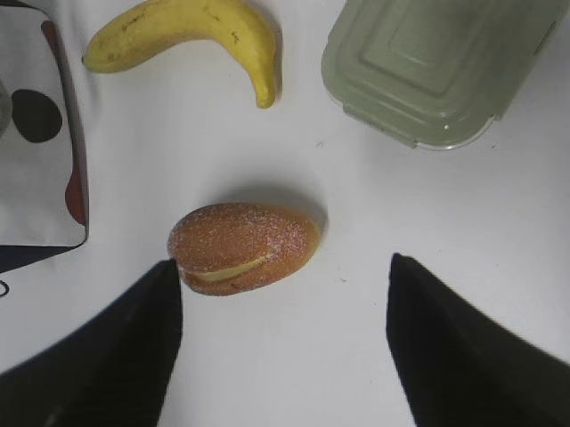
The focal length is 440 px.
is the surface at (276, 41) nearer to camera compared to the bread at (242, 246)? no
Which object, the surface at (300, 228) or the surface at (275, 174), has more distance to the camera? the surface at (275, 174)
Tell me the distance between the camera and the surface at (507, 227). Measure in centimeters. 26 cm
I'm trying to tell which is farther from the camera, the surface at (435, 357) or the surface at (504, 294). the surface at (504, 294)
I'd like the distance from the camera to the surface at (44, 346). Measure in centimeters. 44 cm
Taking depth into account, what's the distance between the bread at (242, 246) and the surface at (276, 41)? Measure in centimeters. 16 cm
